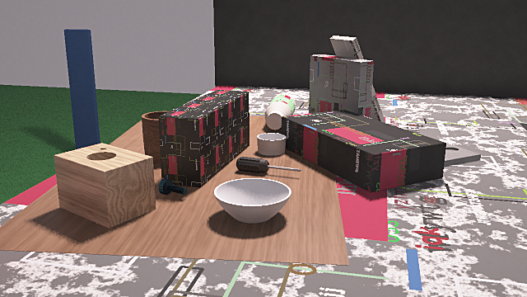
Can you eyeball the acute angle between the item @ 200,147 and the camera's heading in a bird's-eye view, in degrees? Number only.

16

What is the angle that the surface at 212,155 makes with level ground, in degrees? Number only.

90

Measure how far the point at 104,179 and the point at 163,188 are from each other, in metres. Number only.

0.107

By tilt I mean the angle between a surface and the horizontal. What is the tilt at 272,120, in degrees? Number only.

90

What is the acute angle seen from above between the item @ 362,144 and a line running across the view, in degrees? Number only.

63

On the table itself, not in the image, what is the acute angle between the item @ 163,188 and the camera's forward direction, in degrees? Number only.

58

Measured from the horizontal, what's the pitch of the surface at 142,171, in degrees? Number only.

90

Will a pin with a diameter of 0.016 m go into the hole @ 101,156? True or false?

true

